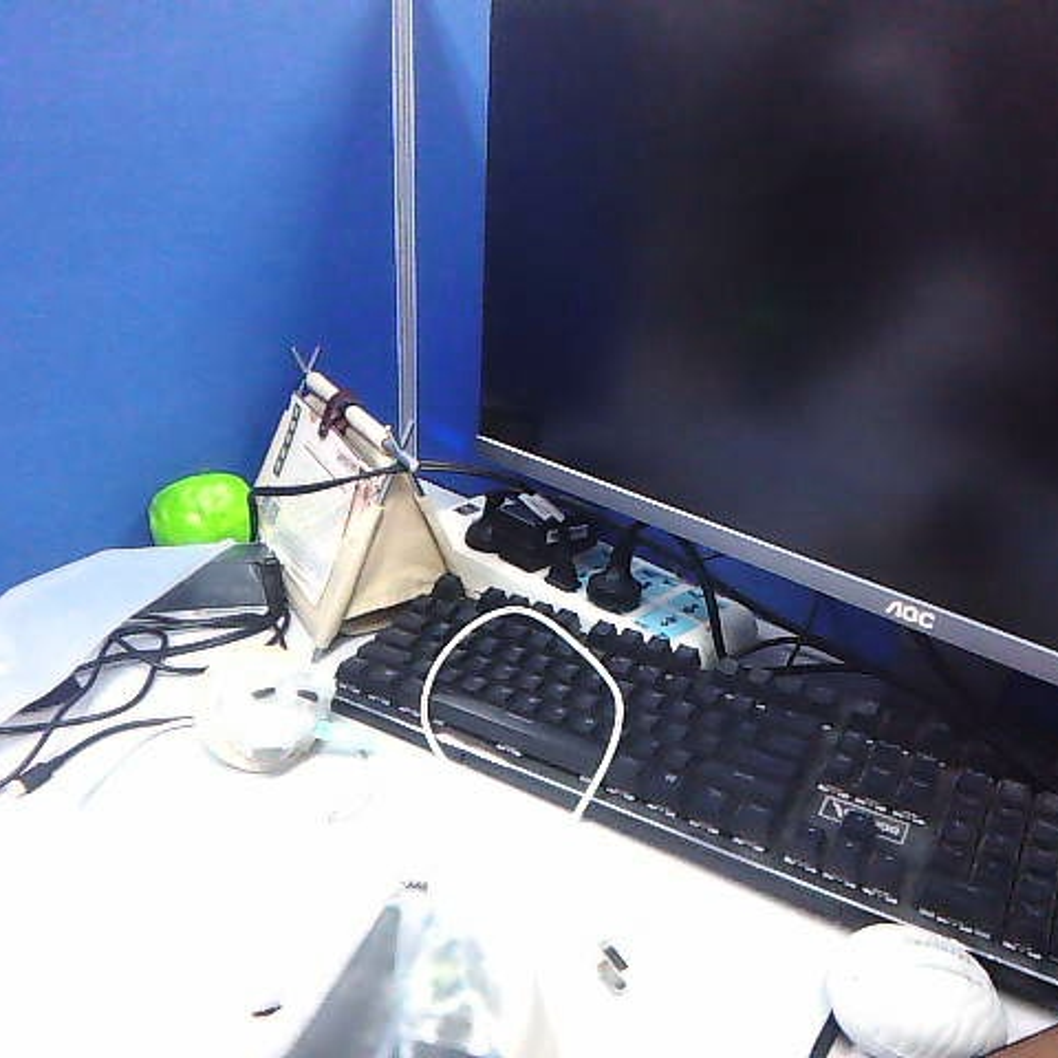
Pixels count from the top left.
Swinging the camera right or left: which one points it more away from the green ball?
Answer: right
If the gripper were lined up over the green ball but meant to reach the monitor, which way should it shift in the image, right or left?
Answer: right
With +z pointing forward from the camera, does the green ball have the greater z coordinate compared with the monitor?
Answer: yes
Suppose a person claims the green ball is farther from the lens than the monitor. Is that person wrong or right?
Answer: right
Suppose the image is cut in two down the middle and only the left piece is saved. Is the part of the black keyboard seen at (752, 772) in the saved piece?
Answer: no
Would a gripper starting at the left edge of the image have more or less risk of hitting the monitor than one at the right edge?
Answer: less
